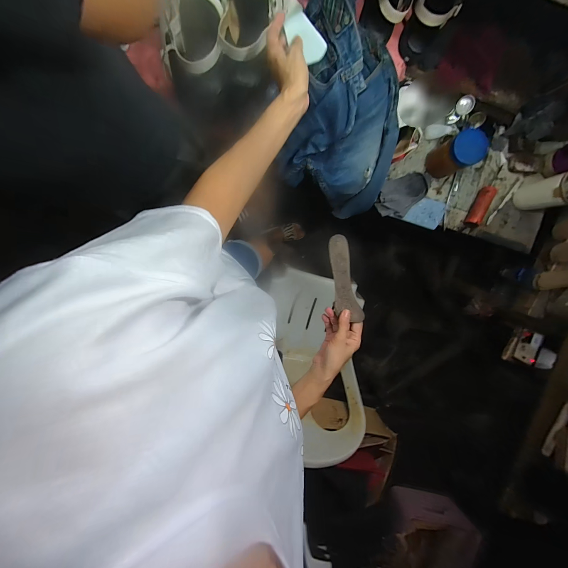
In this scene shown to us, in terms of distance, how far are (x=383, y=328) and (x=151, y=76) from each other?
1.426 m

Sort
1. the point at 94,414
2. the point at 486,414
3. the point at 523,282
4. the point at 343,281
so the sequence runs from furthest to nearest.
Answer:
1. the point at 486,414
2. the point at 523,282
3. the point at 343,281
4. the point at 94,414

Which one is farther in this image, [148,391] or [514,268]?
[514,268]

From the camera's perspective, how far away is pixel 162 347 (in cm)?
12.7

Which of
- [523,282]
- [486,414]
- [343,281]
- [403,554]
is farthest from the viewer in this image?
[486,414]

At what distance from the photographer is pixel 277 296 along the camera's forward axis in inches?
37.22

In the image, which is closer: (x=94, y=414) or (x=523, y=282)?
(x=94, y=414)

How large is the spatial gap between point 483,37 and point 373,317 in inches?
46.69

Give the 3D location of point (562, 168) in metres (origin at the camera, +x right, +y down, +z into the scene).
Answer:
(0.754, -0.314, 0.678)

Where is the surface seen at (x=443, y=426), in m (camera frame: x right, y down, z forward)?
(0.742, 0.664, 1.198)

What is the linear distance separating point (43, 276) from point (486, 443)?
1.466m

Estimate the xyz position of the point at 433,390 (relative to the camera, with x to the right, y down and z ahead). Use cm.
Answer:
(73.4, 52.3, 126.3)

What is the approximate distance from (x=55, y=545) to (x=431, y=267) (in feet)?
4.692

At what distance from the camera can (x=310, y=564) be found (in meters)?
0.768

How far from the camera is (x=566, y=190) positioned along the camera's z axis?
606mm

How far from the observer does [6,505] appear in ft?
0.246

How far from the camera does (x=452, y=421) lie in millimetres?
1171

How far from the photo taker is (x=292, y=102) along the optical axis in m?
0.351

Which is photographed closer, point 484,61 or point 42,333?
point 42,333

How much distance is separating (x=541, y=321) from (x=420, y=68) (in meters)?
0.833

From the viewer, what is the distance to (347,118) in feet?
1.695

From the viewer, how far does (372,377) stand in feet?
4.806

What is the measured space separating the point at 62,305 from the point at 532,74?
108.0 cm
